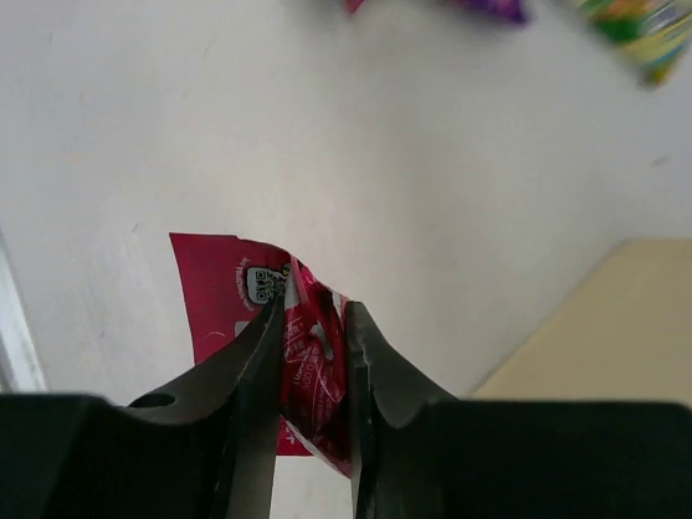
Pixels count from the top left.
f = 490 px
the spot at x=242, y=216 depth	33 cm.
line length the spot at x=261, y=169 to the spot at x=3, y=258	18 cm.
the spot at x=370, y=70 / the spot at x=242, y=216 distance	14 cm.
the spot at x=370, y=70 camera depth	35 cm.
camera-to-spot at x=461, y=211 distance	36 cm.
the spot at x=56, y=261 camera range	31 cm.
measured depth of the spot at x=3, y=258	31 cm.
